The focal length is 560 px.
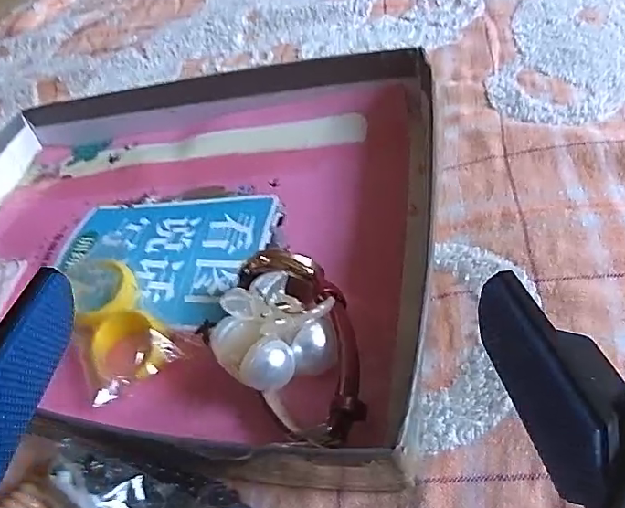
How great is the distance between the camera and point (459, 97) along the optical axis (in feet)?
1.01

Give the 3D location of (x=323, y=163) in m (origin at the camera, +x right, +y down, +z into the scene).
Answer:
(0.006, -0.049, 0.301)

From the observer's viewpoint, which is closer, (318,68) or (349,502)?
(349,502)

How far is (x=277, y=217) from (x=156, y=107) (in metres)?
0.14

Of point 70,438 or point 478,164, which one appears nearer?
point 70,438

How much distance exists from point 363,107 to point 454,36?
10.4 cm

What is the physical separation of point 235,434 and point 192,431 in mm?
18

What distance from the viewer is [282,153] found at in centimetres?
31.6

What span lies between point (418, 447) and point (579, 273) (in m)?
0.09

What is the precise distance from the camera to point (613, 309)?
0.618 ft

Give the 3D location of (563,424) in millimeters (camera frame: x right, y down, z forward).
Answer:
(40, 30, 83)

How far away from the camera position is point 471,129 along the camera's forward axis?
0.28m

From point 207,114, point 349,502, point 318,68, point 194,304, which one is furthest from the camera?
point 207,114

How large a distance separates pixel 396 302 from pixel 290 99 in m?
0.16

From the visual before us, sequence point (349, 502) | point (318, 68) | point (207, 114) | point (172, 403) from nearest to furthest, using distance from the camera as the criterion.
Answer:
point (349, 502) < point (172, 403) < point (318, 68) < point (207, 114)

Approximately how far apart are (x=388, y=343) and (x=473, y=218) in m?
0.07

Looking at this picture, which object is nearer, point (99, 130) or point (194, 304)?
point (194, 304)

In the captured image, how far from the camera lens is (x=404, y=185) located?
274 millimetres

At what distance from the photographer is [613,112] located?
10.24 inches

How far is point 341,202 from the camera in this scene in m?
0.28

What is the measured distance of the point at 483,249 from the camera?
0.23 metres

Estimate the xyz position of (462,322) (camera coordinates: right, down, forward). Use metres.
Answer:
(0.057, 0.028, 0.211)

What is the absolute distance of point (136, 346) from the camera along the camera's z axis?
0.760ft
